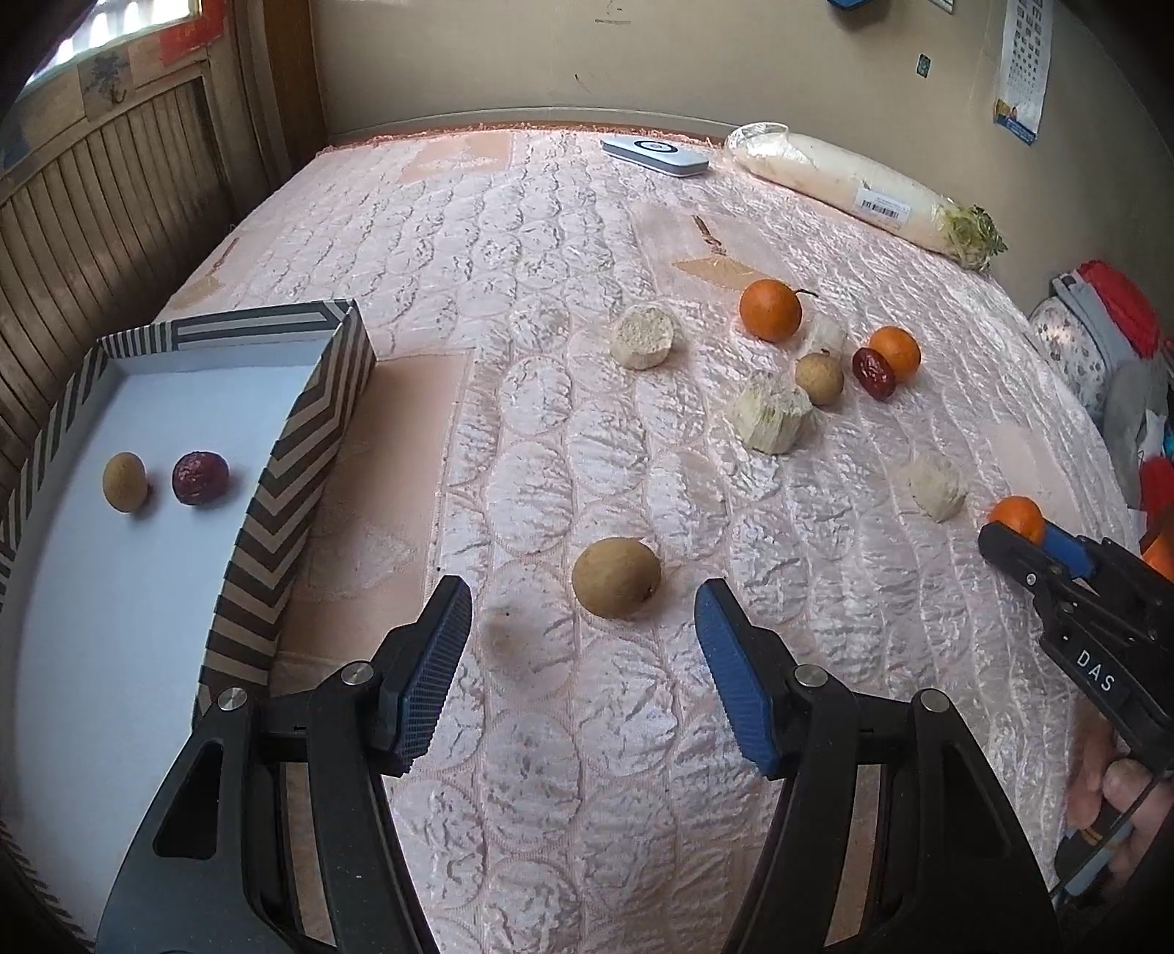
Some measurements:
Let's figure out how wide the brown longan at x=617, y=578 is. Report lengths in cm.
2.3 centimetres or so.
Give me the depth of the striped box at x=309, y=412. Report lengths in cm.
Somewhere near 13.3 centimetres.
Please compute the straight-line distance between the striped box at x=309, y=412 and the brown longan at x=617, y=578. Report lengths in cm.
Around 11.5 centimetres, point to point.
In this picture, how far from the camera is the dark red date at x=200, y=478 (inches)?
It's 5.2 inches away.
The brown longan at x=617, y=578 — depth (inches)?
The depth is 4.8 inches.
